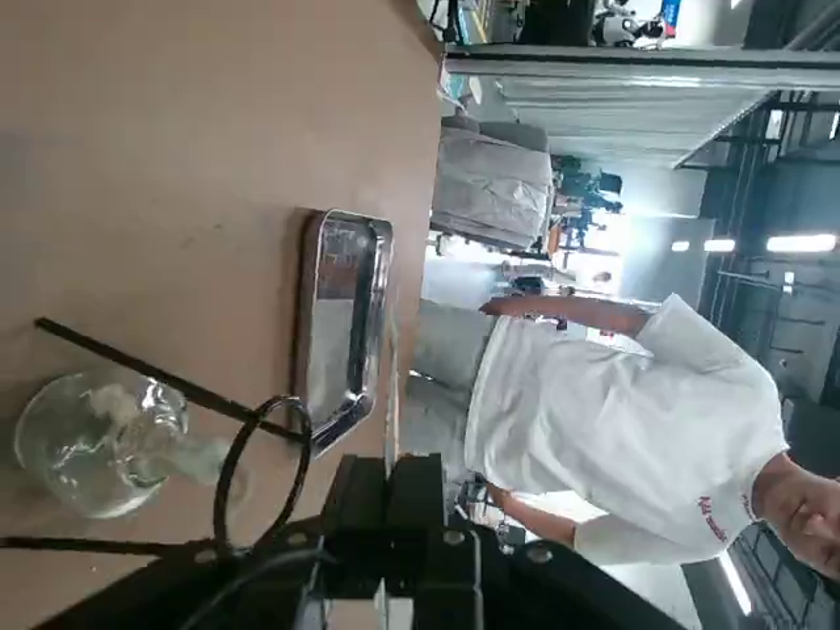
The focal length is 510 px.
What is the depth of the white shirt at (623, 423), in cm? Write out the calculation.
Physical span ≈ 41.4 cm
Edges: (573, 489), (703, 319)
Apparent span = √((703 - 573)² + (489 - 319)²) = 214 px
Distance from the camera = focal length · physical span / apparent span = 510 · 41.4 / 214 = 98.7 cm
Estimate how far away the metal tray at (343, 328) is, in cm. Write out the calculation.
Physical span ≈ 27.0 cm
Edges: (325, 451), (351, 213)
Apparent span = √((351 - 325)² + (451 - 213)²) = 239 px
Distance from the camera = focal length · physical span / apparent span = 510 · 27.0 / 239 = 57.6 cm
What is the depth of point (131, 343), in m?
0.312
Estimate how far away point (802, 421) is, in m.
4.557
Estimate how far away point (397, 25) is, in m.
0.622
